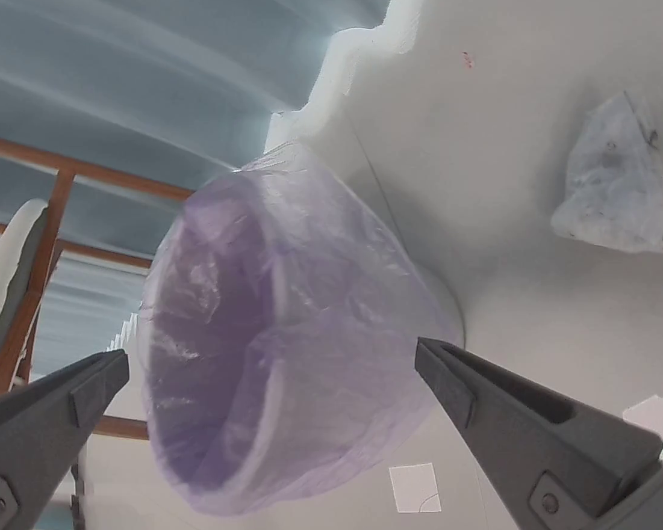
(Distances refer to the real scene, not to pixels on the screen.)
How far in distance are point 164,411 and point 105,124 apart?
22.96 inches

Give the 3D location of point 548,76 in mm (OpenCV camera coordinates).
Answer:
(245, -186, 269)

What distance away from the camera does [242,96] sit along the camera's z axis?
1.766ft

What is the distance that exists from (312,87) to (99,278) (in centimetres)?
96.3

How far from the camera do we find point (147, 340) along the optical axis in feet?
0.894

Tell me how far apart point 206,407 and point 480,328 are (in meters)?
0.266

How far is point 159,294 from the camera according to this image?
28.1 cm

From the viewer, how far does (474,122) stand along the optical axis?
0.335 meters

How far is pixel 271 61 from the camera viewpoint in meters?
0.453

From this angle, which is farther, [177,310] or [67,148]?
[67,148]

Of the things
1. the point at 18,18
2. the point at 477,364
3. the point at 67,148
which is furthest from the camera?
the point at 67,148

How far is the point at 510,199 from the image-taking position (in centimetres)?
29.9

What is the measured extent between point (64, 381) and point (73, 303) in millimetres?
1413

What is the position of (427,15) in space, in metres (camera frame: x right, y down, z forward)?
(0.172, -0.383, 0.395)

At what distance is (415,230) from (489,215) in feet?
0.296

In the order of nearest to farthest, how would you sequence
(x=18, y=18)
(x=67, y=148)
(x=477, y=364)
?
(x=477, y=364) → (x=18, y=18) → (x=67, y=148)

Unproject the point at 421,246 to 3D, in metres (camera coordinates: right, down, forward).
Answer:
(0.106, -0.019, 0.369)

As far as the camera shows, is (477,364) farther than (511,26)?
No

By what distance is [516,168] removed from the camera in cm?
29.6

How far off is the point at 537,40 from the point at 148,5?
20.60 inches

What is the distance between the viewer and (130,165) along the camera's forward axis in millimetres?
572

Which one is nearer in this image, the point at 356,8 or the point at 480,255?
the point at 480,255

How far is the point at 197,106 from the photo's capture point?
1.684 ft
